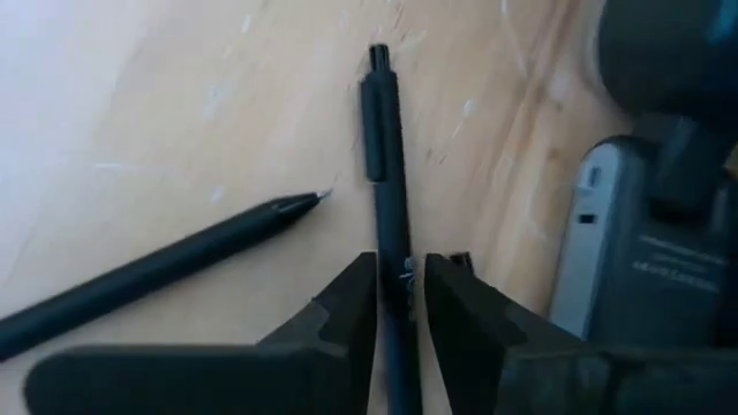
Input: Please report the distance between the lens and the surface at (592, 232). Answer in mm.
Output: 107 mm.
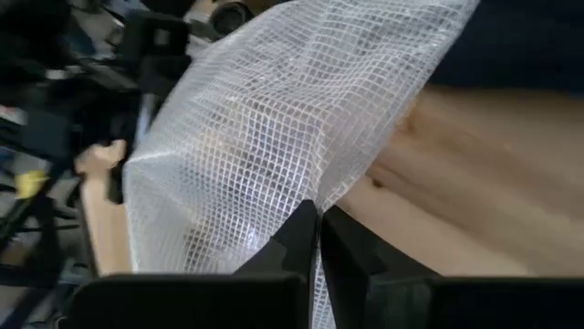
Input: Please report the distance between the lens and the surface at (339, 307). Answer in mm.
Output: 78 mm.
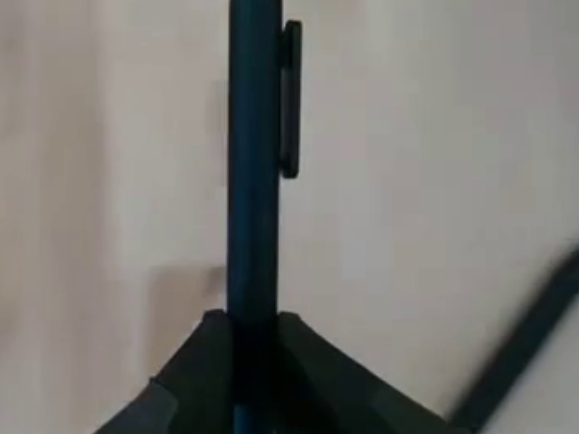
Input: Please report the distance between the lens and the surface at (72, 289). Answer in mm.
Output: 173 mm.
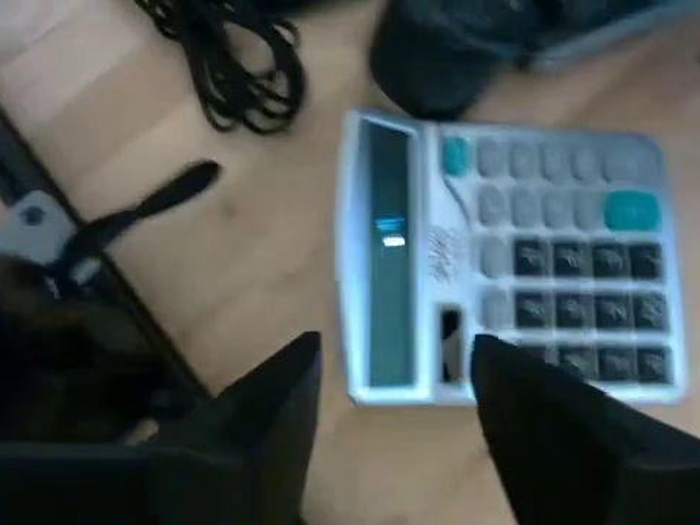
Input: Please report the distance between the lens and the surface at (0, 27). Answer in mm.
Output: 278 mm.
